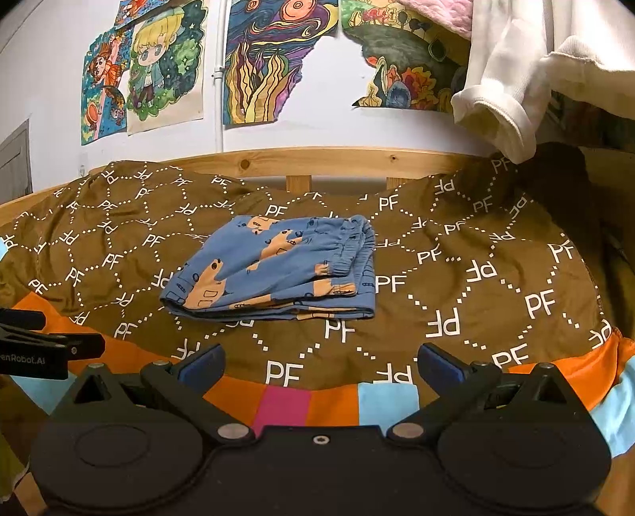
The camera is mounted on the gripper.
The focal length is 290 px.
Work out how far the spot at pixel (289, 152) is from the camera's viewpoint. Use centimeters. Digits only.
53.6
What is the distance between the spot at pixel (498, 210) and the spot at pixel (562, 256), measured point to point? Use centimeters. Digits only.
14.1
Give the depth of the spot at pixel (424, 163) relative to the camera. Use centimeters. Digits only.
49.1
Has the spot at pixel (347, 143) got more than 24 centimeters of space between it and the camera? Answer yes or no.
yes
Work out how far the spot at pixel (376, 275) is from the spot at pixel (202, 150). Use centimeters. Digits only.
53.7
